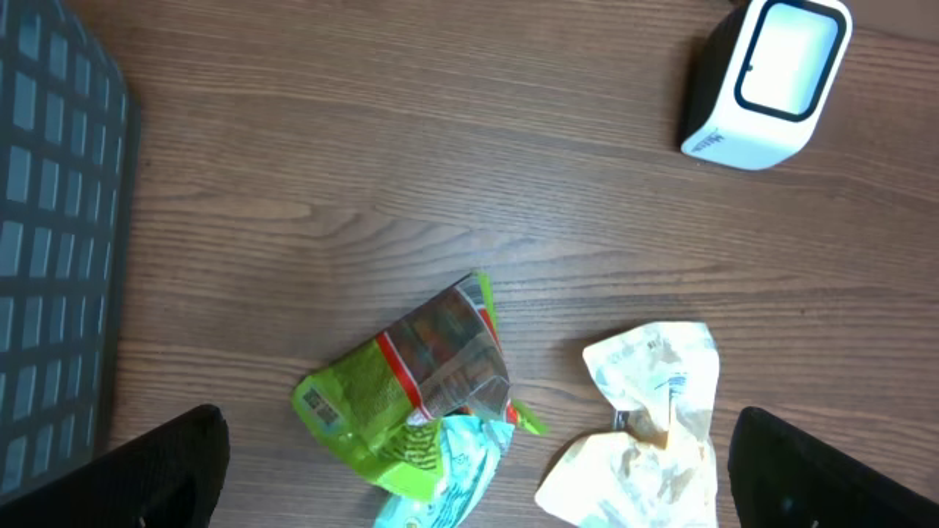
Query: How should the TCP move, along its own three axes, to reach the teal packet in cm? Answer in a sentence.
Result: Shift 0.2 cm right, 19.0 cm down and 18.2 cm forward.
